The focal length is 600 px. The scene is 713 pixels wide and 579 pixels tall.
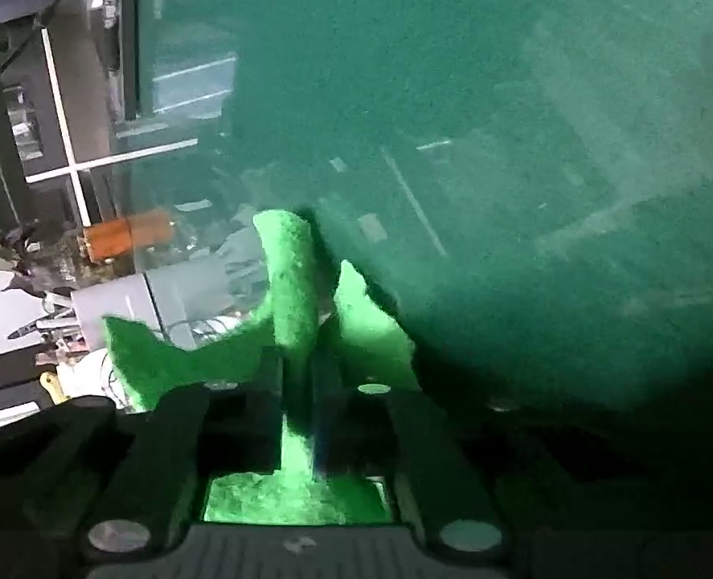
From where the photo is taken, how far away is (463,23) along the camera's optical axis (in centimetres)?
10.6

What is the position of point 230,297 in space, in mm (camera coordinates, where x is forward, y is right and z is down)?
(326, -70, 5)

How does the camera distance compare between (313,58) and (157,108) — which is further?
(157,108)

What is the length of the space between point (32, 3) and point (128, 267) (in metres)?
1.447

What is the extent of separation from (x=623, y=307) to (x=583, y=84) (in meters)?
0.037

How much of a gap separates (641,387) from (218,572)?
0.075 metres

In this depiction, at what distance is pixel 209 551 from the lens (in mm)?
56

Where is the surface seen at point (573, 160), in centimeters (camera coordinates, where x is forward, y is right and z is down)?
(9.4, 3.7, -2.1)

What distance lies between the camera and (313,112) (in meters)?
0.173

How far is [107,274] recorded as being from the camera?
727mm

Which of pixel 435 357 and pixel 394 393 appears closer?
pixel 394 393

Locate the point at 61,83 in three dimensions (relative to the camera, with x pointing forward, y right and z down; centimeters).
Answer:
(169.3, -95.9, -66.1)

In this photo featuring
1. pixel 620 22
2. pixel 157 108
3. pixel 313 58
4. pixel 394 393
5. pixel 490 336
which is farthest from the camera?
pixel 157 108

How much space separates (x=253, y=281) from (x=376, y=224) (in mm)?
129

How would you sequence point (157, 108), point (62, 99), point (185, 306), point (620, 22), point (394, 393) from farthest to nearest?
point (62, 99)
point (185, 306)
point (157, 108)
point (394, 393)
point (620, 22)

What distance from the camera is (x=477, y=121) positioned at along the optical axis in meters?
0.112

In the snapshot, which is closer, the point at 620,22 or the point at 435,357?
the point at 620,22

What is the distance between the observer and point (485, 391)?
13.6 cm

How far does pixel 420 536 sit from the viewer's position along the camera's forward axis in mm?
61

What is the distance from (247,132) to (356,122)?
88 mm

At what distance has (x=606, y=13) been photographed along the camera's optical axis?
7.7 cm

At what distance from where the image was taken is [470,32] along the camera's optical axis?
10.5 centimetres
